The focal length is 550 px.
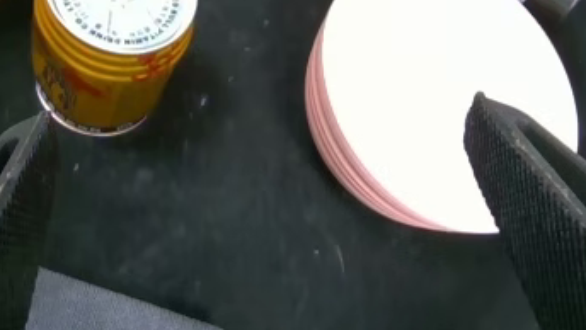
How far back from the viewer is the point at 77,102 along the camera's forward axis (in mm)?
231

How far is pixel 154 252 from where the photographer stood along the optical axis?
0.266m

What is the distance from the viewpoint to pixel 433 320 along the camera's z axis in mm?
320

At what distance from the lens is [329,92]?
0.851 ft

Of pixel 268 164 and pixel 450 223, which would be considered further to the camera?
pixel 268 164

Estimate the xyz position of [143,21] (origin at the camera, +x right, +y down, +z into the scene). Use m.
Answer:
(-0.056, -0.054, 0.200)

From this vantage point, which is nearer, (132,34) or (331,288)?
(132,34)

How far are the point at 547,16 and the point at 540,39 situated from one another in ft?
0.337

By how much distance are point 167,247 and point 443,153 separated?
0.463 ft

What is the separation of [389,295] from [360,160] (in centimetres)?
9.6

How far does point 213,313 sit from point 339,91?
0.124 meters

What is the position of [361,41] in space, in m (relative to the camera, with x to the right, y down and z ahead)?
(0.033, -0.061, 0.276)

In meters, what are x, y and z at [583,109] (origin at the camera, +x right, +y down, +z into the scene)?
(0.205, -0.040, 0.421)

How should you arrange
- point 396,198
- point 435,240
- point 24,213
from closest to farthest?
1. point 24,213
2. point 396,198
3. point 435,240

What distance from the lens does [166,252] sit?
0.881 feet

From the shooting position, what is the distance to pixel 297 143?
316 millimetres

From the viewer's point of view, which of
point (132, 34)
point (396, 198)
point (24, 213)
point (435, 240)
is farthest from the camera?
point (435, 240)

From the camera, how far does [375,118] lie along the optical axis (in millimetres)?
267

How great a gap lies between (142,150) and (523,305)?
0.241 meters

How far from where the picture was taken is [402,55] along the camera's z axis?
0.938ft

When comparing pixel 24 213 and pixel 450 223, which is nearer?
pixel 24 213

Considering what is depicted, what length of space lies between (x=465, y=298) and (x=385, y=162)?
12.0 centimetres

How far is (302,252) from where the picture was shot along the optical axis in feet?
0.981
